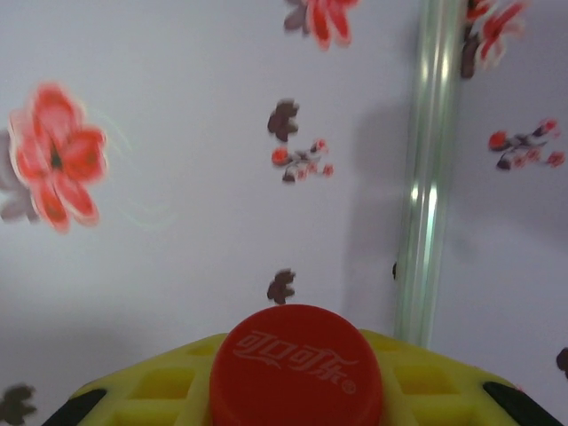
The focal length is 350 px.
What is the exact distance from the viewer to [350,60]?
35.7cm

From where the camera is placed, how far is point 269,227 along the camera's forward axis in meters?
0.36

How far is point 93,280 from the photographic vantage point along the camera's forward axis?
0.32 m

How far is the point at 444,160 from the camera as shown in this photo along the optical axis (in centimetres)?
38.3

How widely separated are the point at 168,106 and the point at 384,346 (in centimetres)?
29.1

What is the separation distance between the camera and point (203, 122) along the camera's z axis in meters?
0.32

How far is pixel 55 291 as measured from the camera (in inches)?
12.10

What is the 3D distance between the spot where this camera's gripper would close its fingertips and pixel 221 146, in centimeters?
26.7

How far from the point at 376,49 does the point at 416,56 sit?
0.166 ft

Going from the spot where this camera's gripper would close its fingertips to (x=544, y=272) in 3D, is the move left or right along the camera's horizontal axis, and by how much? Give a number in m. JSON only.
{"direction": "right", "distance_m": 0.223}

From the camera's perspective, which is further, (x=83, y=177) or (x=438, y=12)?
(x=438, y=12)

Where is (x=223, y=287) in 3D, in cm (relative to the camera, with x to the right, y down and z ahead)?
(-6.6, 7.7, 36.0)

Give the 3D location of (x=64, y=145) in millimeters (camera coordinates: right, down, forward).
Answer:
(-187, -57, 288)

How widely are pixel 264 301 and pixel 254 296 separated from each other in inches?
0.51

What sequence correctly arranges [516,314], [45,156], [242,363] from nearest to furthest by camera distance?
[242,363] < [45,156] < [516,314]

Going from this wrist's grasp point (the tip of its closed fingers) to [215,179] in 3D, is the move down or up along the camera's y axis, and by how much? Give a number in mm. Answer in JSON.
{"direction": "up", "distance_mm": 69}

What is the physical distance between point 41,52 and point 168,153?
0.396 feet

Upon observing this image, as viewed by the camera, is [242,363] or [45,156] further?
[45,156]

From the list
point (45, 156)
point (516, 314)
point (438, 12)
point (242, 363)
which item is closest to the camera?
point (242, 363)

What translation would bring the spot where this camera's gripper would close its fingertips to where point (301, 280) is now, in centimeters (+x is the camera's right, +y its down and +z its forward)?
(1.5, 3.9, 29.7)

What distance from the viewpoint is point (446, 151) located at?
0.38m

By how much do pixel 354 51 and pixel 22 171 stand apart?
0.33m

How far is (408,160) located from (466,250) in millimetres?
119

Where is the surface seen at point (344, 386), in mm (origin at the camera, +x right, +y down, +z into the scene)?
(12, 35, 70)

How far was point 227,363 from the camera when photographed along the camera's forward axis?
73 mm

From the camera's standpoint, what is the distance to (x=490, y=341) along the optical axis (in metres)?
0.35

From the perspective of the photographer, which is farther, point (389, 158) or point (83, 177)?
point (389, 158)
